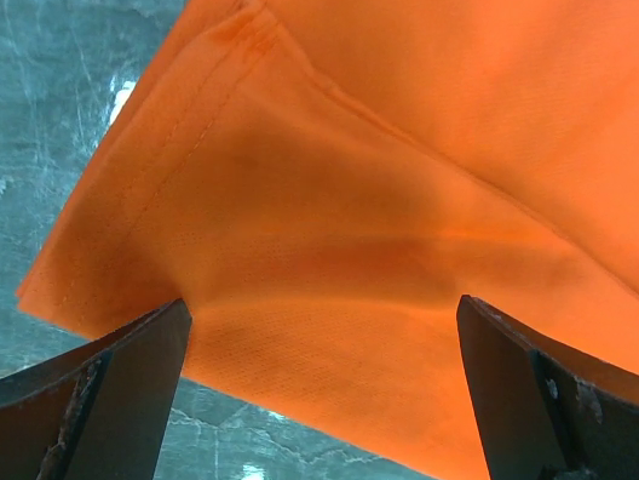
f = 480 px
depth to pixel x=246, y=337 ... 15.7 cm
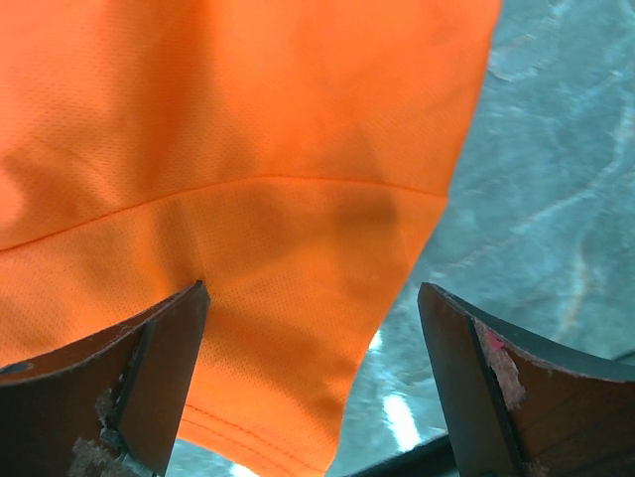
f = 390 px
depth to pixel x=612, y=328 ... 19.0 cm
